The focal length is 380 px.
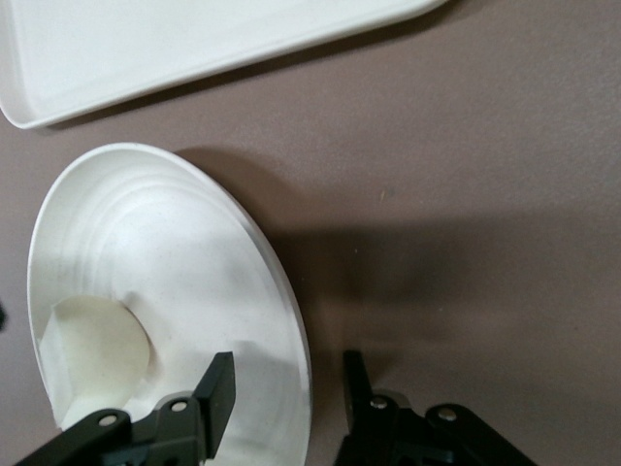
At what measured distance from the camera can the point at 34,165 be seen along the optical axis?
254 millimetres

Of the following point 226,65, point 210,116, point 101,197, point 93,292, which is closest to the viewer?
point 226,65

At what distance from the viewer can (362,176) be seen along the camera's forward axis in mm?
142

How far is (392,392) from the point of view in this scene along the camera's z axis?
146 millimetres

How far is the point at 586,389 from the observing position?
11.6cm

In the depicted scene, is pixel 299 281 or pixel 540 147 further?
pixel 299 281

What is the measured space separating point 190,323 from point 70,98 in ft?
0.50

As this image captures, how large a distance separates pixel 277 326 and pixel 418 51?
119 millimetres

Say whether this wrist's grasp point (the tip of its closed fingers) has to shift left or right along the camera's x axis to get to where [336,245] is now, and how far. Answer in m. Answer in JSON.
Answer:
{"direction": "right", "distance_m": 0.020}

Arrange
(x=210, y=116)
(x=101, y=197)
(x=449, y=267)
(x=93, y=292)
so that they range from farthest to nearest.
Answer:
(x=93, y=292)
(x=101, y=197)
(x=210, y=116)
(x=449, y=267)

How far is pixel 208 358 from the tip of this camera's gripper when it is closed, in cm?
4.6

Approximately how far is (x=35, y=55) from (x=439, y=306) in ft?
0.90

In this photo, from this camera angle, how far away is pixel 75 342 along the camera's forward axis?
17.8 centimetres

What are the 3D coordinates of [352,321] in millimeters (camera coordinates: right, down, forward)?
(16, 35, 151)

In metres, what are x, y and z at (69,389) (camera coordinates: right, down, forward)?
(-0.112, 0.072, 0.172)

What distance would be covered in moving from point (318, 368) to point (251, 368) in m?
0.03

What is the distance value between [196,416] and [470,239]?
0.10 meters

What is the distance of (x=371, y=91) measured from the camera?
0.448 feet

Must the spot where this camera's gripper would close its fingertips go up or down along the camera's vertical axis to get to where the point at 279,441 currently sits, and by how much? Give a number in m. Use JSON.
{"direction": "down", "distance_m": 0.032}

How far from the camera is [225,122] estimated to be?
17.0cm

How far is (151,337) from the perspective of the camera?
0.20 meters

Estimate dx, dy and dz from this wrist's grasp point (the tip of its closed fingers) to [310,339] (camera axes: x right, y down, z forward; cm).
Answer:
(1.0, -1.5, -0.2)

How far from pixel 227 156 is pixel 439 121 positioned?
94mm

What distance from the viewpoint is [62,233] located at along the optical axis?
0.22 metres

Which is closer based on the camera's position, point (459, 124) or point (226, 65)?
point (459, 124)

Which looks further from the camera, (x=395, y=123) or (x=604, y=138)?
(x=395, y=123)

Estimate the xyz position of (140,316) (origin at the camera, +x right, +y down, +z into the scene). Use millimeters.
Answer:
(-95, 45, 206)
